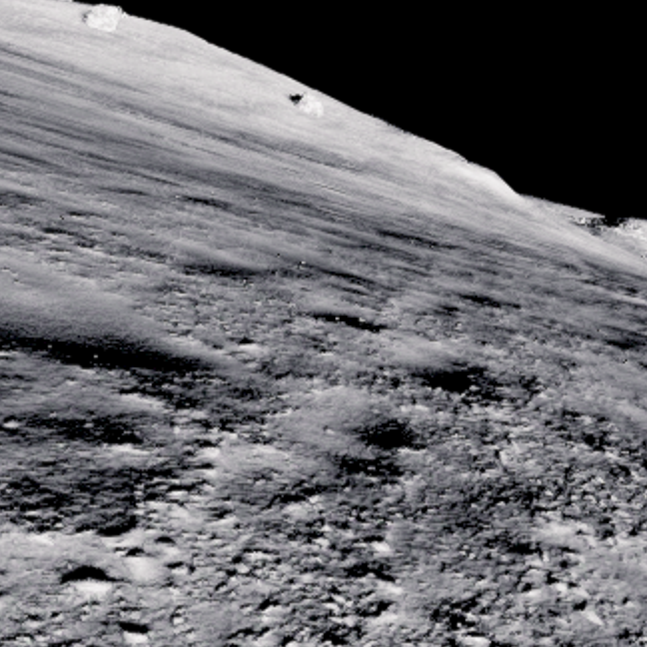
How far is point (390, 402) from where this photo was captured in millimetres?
3712

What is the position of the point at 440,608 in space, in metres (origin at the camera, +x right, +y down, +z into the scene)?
(0.37, 0.83, 2.12)

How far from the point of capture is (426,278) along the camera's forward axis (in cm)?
878

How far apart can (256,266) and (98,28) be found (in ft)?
235

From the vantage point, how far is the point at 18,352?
2865 mm

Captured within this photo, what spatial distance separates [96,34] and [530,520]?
7265cm

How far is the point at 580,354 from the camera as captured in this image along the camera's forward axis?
6.95 metres

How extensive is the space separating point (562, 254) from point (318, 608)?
105 feet

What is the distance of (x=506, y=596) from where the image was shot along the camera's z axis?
7.49 ft

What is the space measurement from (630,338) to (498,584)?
8.22 meters

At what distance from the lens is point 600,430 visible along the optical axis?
14.7 feet

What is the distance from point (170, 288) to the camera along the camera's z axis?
450 centimetres

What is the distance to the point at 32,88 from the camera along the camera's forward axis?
2164 centimetres

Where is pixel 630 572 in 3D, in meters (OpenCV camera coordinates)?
(1.24, 0.96, 2.70)

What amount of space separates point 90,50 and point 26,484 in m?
64.9

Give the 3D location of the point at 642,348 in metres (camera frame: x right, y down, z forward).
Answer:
(4.48, 0.31, 8.86)

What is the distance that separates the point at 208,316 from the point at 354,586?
7.81 feet

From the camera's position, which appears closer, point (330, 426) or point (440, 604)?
point (440, 604)

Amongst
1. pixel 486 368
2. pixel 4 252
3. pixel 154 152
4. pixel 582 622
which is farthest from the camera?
pixel 154 152

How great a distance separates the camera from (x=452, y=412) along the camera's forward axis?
3.88 metres

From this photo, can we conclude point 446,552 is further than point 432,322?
No

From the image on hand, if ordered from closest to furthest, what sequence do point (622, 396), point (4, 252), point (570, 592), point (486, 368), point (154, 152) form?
point (570, 592)
point (4, 252)
point (486, 368)
point (622, 396)
point (154, 152)
